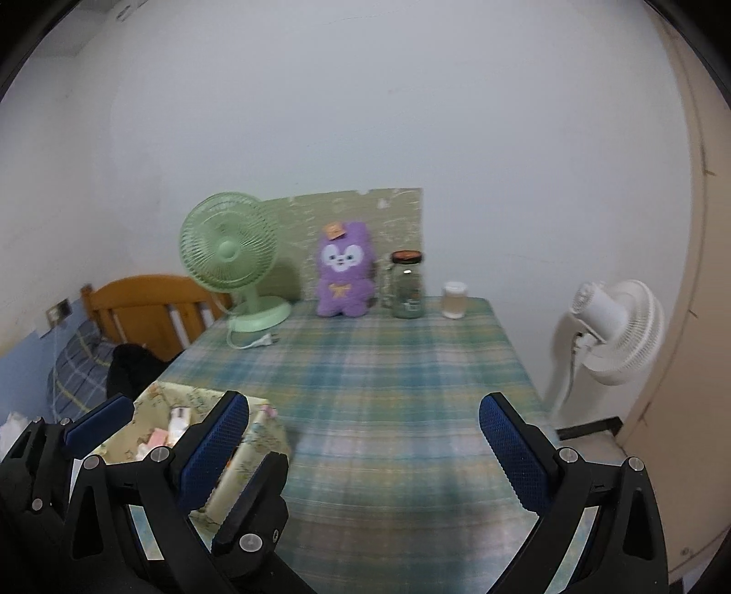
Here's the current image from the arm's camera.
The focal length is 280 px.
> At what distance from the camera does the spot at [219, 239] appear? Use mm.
490 mm
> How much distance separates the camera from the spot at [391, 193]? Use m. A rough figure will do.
0.62 m
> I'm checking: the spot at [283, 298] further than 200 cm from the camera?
Nope
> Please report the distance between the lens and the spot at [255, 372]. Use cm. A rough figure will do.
48 cm
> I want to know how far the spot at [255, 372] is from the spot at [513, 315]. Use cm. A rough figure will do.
67 cm
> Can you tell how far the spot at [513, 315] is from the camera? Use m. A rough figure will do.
0.72 m
